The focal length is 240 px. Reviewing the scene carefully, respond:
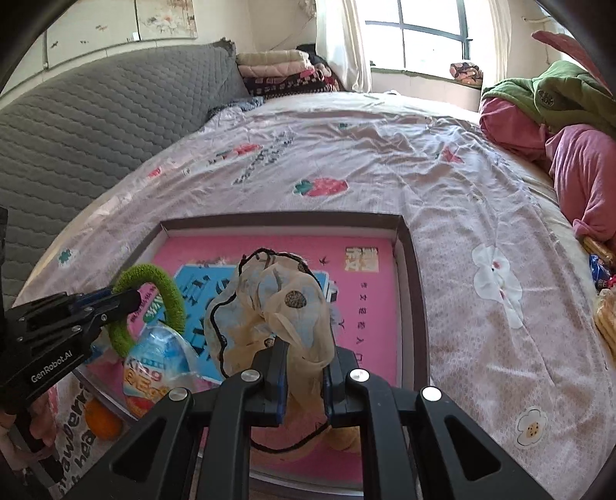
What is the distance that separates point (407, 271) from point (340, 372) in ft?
0.417

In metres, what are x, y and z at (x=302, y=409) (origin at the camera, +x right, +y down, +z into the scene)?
(-0.001, 0.059, 0.087)

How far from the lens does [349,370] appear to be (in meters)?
0.080

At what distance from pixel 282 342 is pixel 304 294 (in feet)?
0.073

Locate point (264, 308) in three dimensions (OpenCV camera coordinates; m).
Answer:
(-0.018, 0.017, 0.102)

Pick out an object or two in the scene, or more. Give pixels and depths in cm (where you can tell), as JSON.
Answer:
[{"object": "green ring", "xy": [169, 296]}, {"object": "grey headboard", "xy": [96, 127]}, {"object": "sheer beige cloth", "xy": [277, 307], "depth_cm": 9.8}, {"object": "tray", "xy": [407, 262], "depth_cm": 18.2}, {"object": "orange", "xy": [102, 421]}]

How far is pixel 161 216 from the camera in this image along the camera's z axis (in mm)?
326

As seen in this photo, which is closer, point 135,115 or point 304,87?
point 135,115

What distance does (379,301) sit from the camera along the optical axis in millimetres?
179

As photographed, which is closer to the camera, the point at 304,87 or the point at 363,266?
the point at 363,266

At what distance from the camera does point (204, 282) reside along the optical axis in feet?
0.728

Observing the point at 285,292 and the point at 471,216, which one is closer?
the point at 285,292

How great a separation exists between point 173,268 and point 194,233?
5.5 cm

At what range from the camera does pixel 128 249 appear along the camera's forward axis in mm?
278

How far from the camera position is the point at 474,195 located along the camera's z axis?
0.271m

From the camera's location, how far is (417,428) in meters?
0.057

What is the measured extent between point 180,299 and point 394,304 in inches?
6.56

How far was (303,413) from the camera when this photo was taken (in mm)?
87
